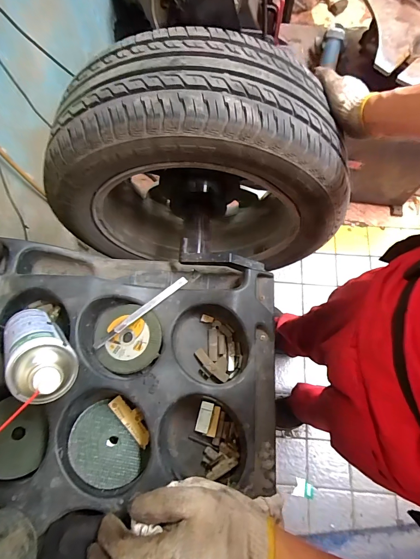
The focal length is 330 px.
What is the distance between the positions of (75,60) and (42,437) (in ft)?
5.57

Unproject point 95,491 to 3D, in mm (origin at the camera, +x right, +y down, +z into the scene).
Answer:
(-131, 244, 375)

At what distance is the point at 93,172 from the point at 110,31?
181.9cm

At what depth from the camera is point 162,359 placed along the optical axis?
0.43m

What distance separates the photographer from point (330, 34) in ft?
3.60

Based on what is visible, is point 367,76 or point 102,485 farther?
point 367,76

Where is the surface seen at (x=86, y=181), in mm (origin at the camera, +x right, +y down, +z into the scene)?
(-209, -166, 554)

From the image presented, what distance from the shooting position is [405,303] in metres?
0.36

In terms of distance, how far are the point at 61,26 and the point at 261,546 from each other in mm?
1886

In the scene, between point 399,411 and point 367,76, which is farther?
point 367,76

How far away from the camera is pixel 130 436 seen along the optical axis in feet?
1.40

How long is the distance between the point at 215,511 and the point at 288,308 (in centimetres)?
113.7

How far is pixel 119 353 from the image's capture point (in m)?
0.46

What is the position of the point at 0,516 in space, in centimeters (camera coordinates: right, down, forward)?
(-21.6, 24.5, 33.8)

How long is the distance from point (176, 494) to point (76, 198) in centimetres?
50.9

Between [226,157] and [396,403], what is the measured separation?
0.38 meters

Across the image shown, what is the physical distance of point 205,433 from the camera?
0.45 metres

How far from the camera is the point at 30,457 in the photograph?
0.41 m

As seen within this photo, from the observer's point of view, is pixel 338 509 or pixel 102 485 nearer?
pixel 102 485

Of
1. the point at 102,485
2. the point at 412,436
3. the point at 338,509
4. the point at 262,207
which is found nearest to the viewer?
the point at 412,436

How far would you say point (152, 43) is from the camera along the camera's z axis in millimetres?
477

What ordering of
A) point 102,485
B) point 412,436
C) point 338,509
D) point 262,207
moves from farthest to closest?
point 338,509 → point 262,207 → point 102,485 → point 412,436

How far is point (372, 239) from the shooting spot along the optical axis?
150.6cm
